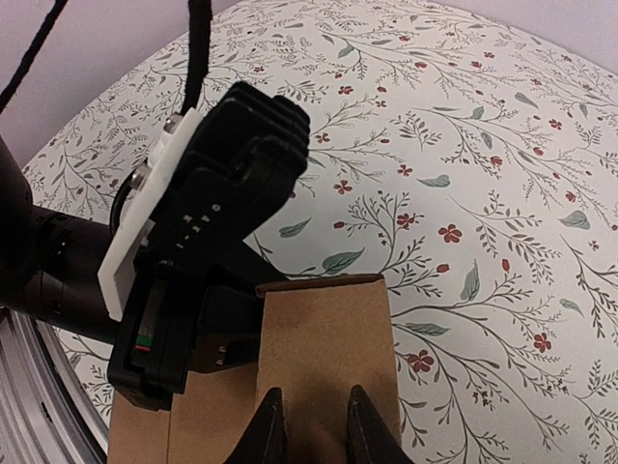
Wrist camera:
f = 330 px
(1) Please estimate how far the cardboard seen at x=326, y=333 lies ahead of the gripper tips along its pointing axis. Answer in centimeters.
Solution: Around 3 cm forward.
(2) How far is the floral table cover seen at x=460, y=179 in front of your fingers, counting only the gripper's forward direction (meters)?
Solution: Estimated 0.18 m.
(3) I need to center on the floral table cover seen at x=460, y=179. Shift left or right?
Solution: Right for the floral table cover seen at x=460, y=179.
